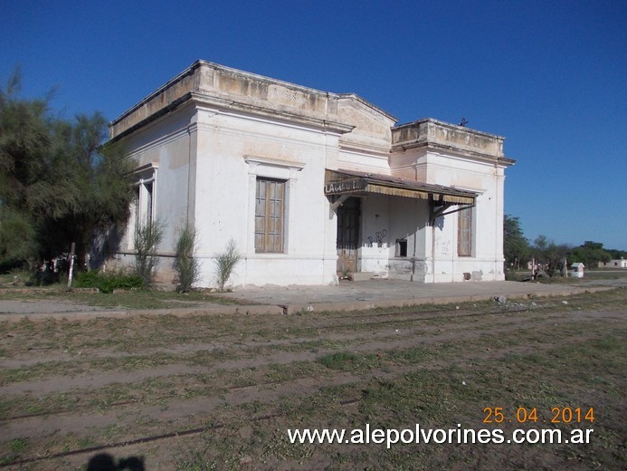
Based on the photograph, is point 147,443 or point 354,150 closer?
point 147,443

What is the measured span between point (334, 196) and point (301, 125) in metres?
2.43

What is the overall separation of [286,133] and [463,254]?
9440mm

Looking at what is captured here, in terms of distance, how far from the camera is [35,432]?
4.09m

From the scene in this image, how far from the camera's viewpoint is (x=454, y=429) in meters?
4.52

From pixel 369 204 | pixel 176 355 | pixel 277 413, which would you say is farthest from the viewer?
pixel 369 204

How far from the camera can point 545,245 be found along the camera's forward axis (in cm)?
3562

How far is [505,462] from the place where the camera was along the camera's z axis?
13.0 ft

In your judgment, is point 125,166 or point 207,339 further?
point 125,166

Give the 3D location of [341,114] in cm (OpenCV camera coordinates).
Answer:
(99, -428, 1780)

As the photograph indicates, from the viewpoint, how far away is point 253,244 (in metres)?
14.7

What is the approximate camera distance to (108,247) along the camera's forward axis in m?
19.5

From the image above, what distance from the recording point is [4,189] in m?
13.3

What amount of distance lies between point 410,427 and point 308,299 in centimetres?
798

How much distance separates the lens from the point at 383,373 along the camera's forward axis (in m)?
6.26

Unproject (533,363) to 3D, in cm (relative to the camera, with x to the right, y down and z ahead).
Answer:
(309, 180, 706)

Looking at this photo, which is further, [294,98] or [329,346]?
[294,98]

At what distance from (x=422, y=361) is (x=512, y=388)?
1388 millimetres

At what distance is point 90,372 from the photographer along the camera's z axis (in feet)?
19.1

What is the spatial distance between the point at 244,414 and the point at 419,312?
25.4 ft

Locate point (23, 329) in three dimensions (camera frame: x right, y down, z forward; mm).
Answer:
(-4633, 1494, 8016)

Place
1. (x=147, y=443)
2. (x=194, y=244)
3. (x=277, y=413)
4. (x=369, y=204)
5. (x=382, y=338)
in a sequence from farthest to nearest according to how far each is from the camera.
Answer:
(x=369, y=204), (x=194, y=244), (x=382, y=338), (x=277, y=413), (x=147, y=443)

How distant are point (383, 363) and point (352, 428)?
2.38 m
